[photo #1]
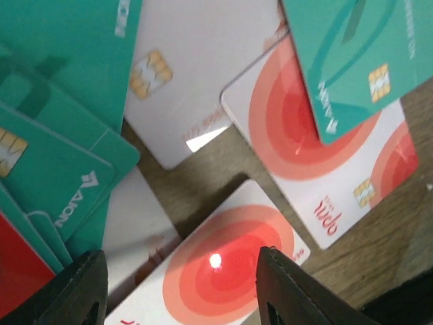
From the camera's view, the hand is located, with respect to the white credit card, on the right.
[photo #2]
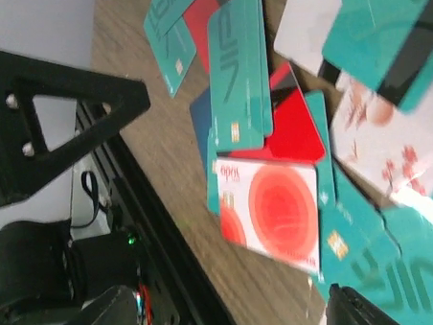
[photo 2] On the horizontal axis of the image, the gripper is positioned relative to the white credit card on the left.
